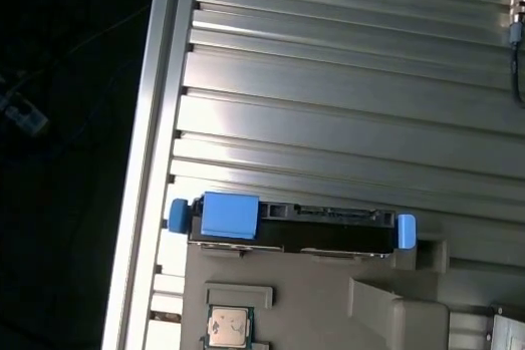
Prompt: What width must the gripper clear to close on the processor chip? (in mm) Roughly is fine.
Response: 34 millimetres

